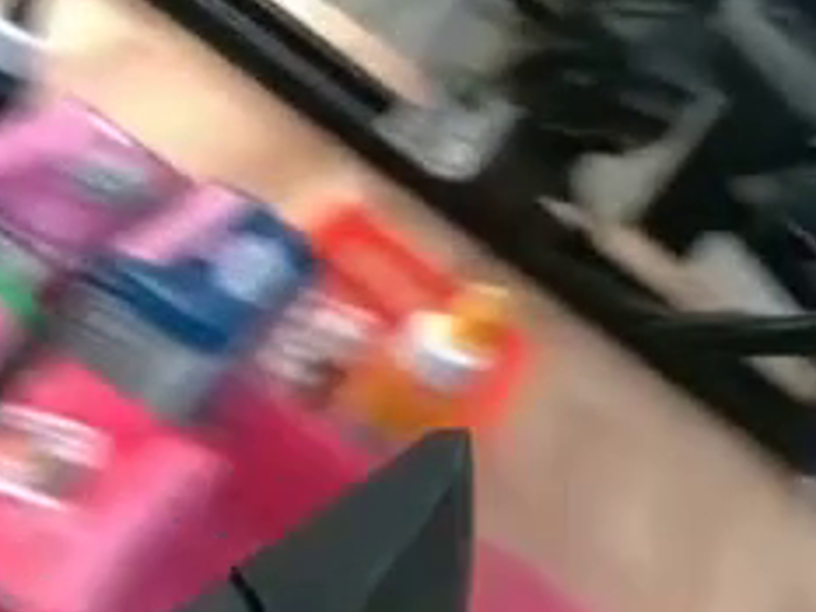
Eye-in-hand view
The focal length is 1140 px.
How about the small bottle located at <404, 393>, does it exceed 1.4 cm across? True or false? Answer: True.
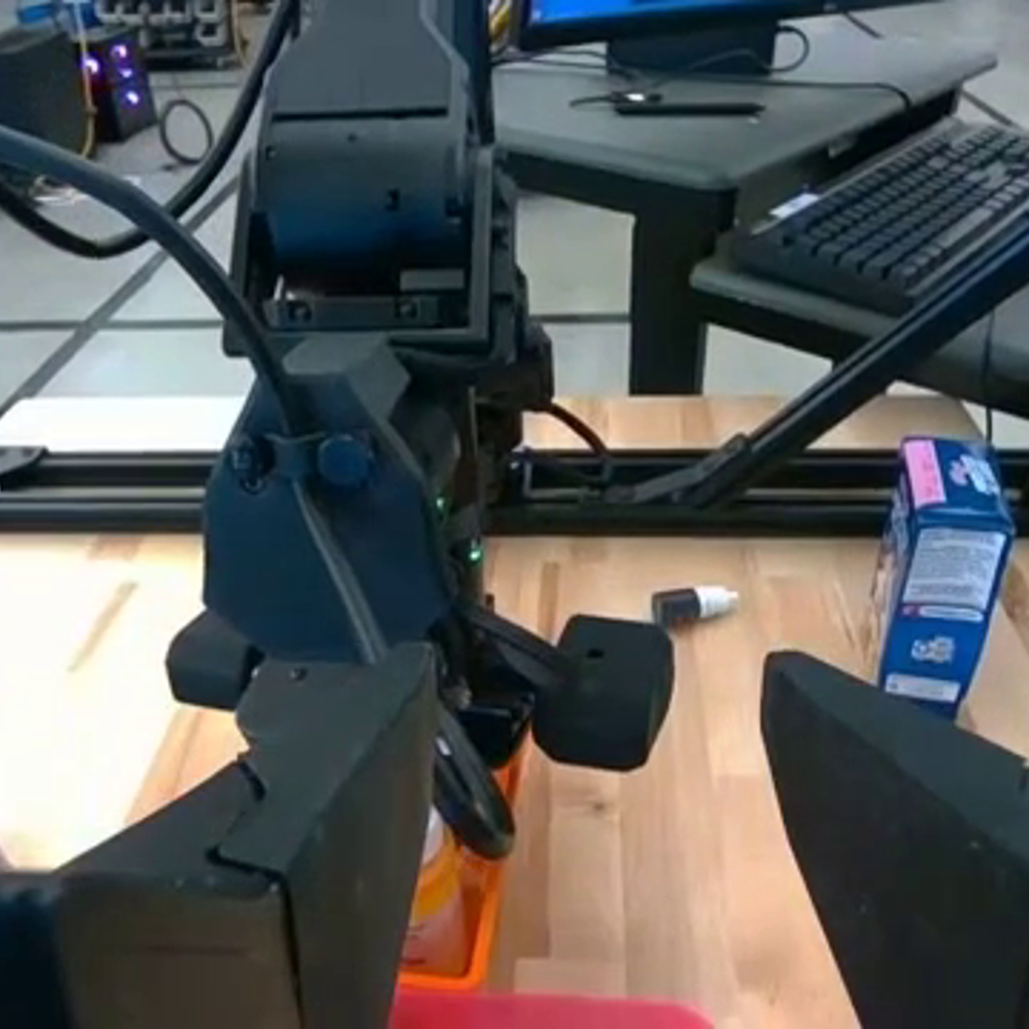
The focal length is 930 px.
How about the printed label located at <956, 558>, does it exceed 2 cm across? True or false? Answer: True.
